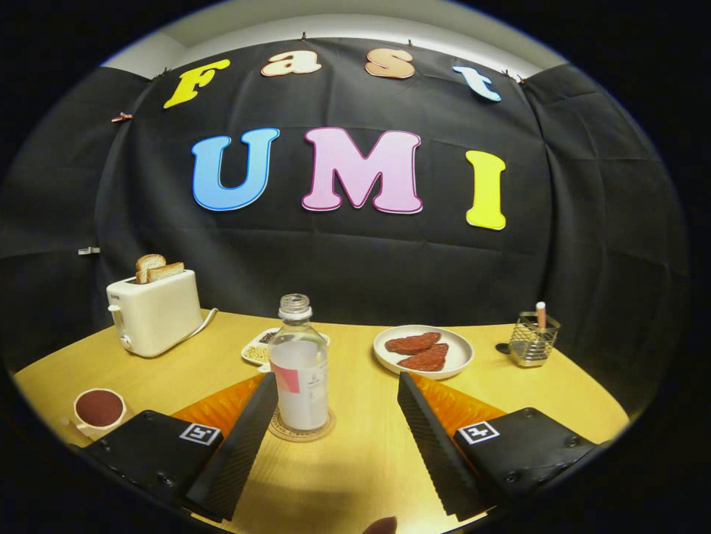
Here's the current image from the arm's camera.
Hey, which is nearer the camera, the cream toaster at <156, 313> or the black cloth wall at <335, 267>? -> the cream toaster
Who's farther from the camera here, the surface at <177, 306> or the surface at <139, 219>? -> the surface at <139, 219>
Looking at this photo, is the surface at <201, 431> farther from the camera than the surface at <498, 135>? (Y/N) -> N
How far from the camera would you say the surface at <396, 287> is (cm)? No need to be exact. -> 69 cm
Roughly how much farther back than the surface at <138, 269> is the surface at <209, 133> (cm)? No need to be exact. -> 24 cm
